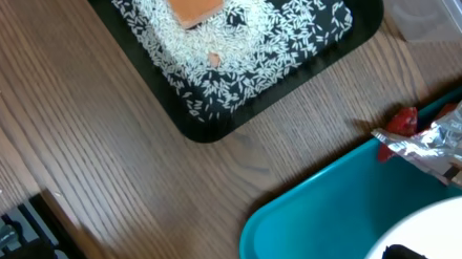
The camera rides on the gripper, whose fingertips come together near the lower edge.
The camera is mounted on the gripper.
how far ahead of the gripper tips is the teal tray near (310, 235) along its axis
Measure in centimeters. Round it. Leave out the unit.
18
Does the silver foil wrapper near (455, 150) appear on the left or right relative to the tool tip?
right
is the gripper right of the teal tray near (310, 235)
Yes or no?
No.
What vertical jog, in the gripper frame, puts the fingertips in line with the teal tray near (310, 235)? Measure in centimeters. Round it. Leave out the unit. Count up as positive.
-16
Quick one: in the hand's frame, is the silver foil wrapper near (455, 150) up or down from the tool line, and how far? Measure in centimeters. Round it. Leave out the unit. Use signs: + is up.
-6
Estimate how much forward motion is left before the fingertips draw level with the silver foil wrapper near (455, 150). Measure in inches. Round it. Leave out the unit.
7
